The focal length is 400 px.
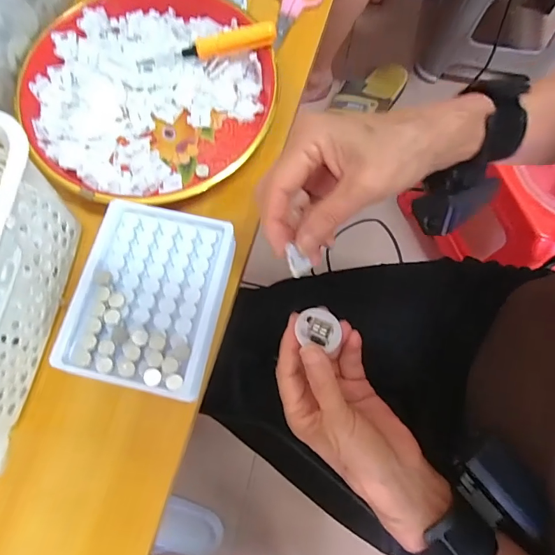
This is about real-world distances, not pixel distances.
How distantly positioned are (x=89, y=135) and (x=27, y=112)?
0.055 meters

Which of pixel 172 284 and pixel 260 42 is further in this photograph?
pixel 260 42

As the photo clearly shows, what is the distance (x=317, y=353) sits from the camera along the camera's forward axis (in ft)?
0.841

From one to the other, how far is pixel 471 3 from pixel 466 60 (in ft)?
0.413

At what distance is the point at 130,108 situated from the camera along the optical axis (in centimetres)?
36.0

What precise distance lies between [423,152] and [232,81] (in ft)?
0.697

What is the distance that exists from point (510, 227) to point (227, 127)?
0.488 m

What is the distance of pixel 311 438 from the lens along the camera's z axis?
270 millimetres

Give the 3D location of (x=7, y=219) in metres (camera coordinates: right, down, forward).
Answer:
(-0.160, -0.034, 0.233)

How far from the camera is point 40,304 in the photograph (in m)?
0.276

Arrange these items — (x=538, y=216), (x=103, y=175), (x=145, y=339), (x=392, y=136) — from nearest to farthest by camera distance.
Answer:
(x=392, y=136), (x=145, y=339), (x=103, y=175), (x=538, y=216)

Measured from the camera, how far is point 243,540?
27.38 inches

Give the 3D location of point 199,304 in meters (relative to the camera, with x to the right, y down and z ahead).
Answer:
(-0.057, 0.020, 0.286)

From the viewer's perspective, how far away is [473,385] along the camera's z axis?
1.026 feet

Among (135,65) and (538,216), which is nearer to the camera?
(135,65)

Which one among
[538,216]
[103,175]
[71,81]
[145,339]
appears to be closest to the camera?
[145,339]

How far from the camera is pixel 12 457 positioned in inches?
11.05

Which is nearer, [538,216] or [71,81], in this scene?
[71,81]

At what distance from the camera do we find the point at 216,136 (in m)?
0.359

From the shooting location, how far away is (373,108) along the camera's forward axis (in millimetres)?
900

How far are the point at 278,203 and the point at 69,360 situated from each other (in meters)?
0.173

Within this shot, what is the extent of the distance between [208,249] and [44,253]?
0.113m

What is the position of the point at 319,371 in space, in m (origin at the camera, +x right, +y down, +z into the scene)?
(0.027, 0.062, 0.257)
